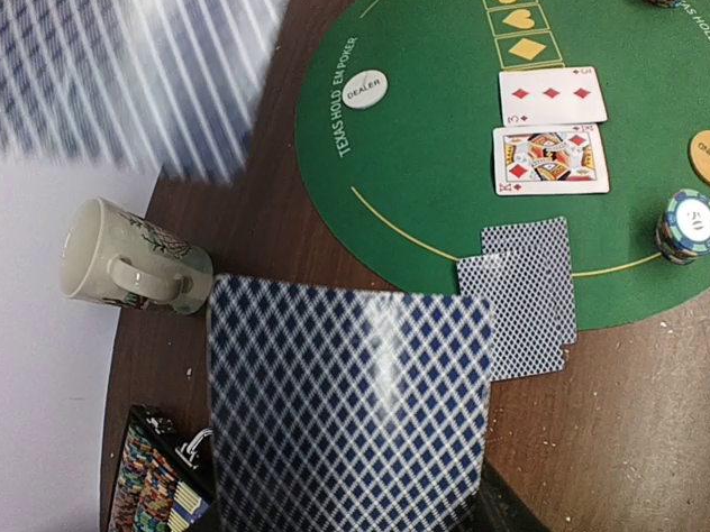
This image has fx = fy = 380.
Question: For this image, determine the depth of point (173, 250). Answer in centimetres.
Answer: 32.0 centimeters

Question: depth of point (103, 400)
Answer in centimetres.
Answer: 42.6 centimeters

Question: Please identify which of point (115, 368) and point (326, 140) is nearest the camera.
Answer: point (326, 140)

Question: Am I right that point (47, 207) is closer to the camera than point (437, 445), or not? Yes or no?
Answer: no

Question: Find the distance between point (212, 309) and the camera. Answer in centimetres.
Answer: 6.5 centimeters

